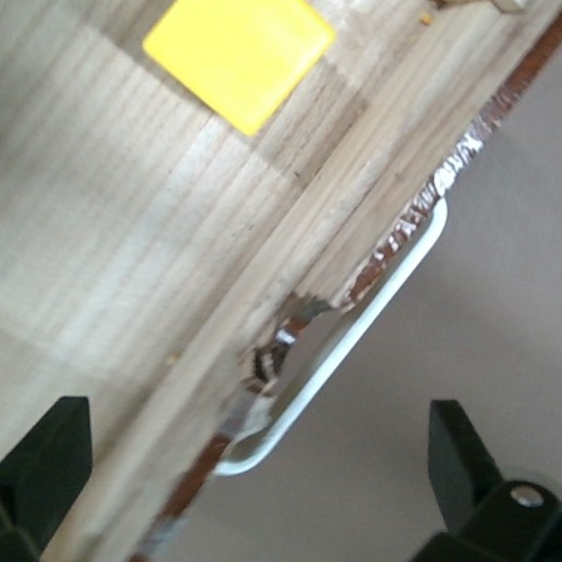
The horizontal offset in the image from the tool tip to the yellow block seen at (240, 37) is 1.2cm to the left.
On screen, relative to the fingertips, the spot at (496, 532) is lower.
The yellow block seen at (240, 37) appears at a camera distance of 22.4cm.
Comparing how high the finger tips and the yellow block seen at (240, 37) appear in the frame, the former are lower.
